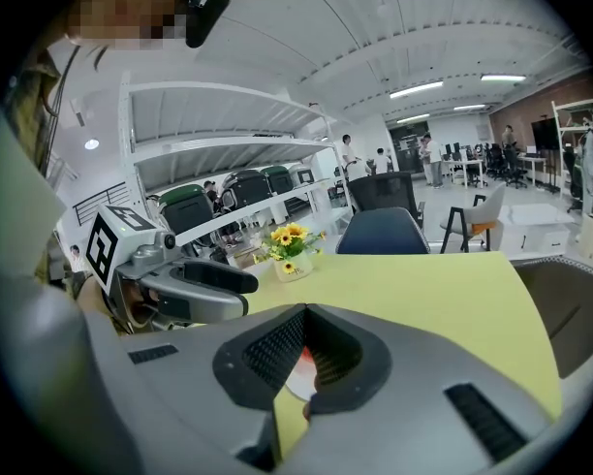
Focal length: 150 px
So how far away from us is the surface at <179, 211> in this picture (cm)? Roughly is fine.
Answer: 67 cm
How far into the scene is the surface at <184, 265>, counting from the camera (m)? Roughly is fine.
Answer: 0.16 m
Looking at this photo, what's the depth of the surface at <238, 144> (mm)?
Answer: 793 mm
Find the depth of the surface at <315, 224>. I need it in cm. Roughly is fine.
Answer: 160 cm
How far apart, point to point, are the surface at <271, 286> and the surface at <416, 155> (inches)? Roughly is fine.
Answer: 269 in
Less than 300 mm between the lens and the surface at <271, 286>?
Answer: no
